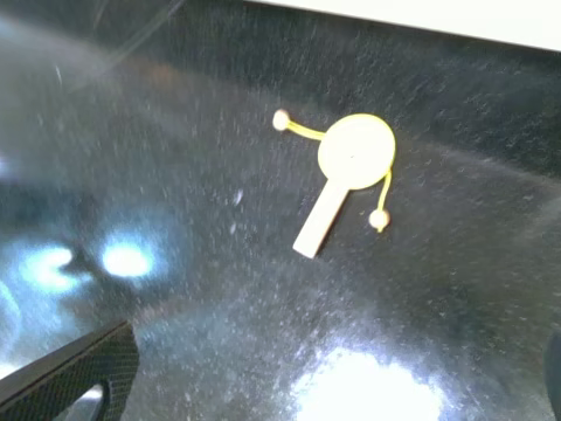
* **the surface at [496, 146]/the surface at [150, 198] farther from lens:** The surface at [150, 198].
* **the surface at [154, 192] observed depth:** 33.0 cm.
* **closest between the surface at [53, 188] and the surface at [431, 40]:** The surface at [431, 40].
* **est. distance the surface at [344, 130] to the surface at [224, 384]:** 19.0 cm.
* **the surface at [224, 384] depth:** 26.0 cm.
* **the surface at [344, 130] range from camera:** 25.9 cm.
